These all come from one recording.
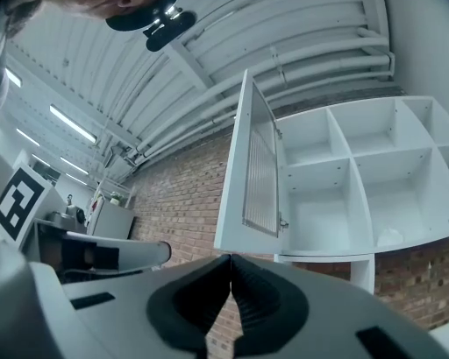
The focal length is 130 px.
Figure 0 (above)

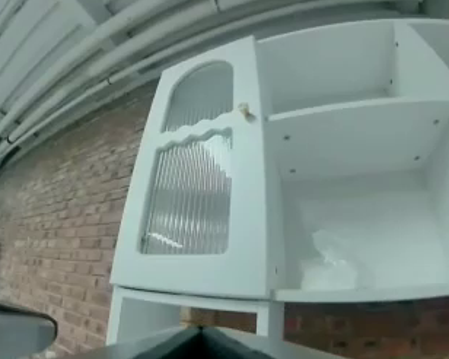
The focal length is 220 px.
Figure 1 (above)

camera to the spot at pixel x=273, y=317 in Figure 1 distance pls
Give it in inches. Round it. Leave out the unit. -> 10
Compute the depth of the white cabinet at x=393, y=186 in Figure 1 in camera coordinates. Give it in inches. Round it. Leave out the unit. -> 19
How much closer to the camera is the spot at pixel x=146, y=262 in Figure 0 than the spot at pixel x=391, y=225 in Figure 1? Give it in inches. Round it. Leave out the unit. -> 13
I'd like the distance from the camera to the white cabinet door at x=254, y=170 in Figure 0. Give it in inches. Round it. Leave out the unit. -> 11
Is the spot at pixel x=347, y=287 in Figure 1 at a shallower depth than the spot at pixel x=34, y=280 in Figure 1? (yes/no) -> Yes
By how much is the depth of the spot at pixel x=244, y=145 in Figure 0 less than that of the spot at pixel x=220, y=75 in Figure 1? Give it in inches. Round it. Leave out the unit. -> 11
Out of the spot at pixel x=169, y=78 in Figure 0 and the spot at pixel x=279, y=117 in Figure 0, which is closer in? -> spot at pixel x=279, y=117 in Figure 0
